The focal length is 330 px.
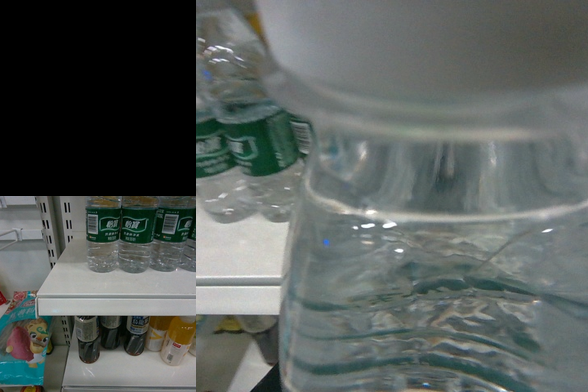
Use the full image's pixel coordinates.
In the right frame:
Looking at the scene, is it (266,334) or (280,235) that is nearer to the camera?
(280,235)

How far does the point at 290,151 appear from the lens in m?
0.313

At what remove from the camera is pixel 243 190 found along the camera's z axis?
0.352 metres

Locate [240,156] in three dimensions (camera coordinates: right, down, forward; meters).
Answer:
(-0.141, -0.037, 0.304)

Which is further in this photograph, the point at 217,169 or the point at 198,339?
the point at 198,339

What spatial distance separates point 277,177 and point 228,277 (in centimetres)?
10.2

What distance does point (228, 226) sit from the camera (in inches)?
14.24

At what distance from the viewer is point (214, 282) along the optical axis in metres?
0.298

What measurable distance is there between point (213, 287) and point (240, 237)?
0.062 m

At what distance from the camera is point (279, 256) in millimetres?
305

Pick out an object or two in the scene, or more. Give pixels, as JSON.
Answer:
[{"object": "clear ribbed water bottle", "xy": [461, 278]}]

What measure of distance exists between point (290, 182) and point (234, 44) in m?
0.129

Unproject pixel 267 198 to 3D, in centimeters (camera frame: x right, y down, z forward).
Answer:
(-12.8, 0.4, 33.5)

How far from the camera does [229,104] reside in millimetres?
282

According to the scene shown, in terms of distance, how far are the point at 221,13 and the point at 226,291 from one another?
238 millimetres

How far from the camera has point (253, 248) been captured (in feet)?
1.057

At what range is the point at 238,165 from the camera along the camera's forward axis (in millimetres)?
339
